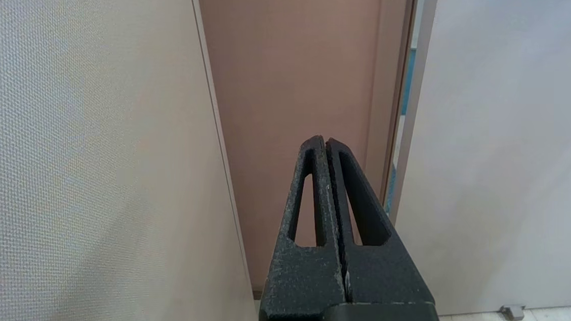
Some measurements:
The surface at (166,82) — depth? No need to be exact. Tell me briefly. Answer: I'd say 33cm.
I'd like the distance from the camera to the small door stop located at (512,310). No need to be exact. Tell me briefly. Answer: 71cm.
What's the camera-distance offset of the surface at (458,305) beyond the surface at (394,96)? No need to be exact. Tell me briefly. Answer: Around 21cm deeper.
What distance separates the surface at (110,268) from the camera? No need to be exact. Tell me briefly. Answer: 23cm from the camera.
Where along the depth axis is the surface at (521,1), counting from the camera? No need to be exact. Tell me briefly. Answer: It's 40cm away.
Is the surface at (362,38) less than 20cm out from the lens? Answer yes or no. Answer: No
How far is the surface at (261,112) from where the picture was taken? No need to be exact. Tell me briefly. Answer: Roughly 58cm from the viewpoint.
